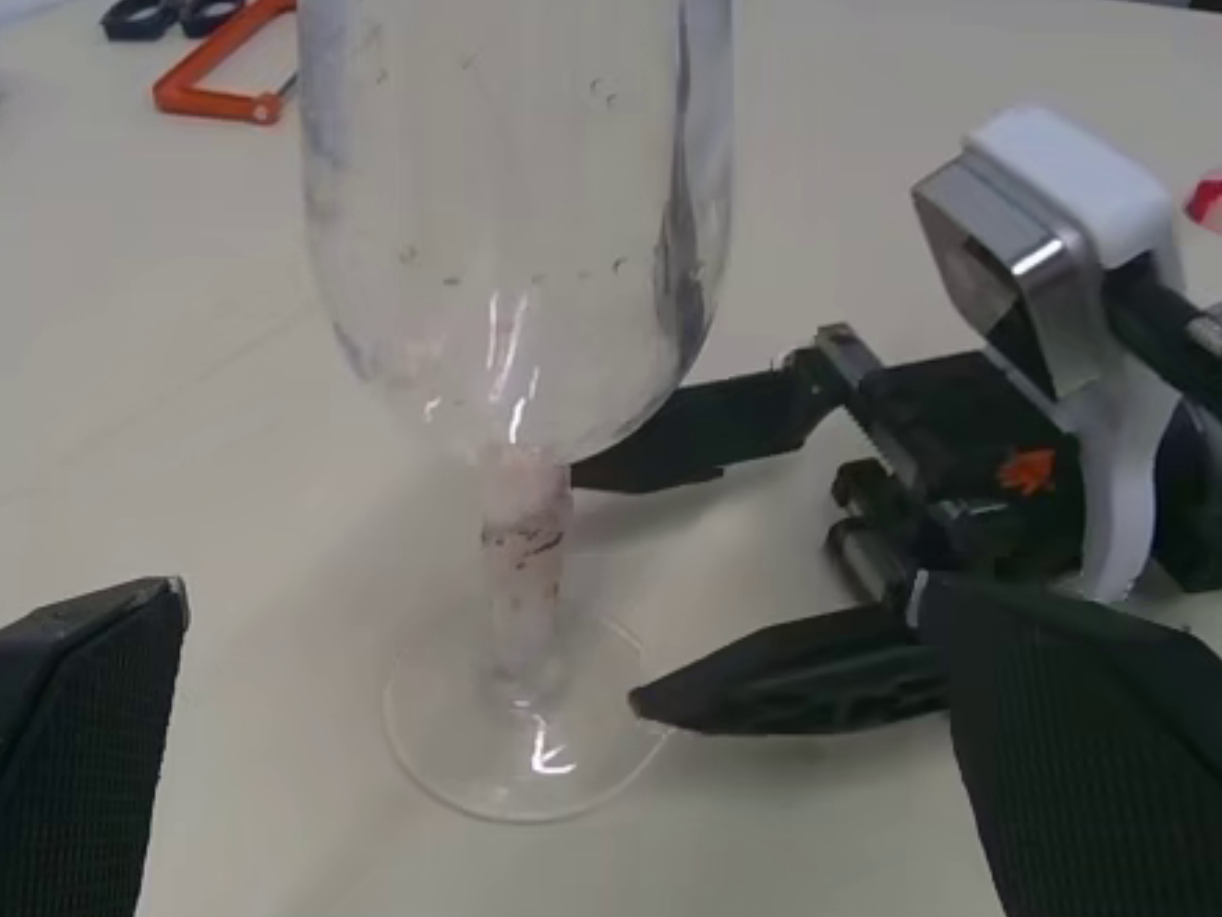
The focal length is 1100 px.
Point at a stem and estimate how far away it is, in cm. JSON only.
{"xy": [527, 500], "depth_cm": 20.9}
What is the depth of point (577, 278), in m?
0.166
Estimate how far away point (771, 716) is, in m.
0.220
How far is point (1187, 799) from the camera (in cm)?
6.7
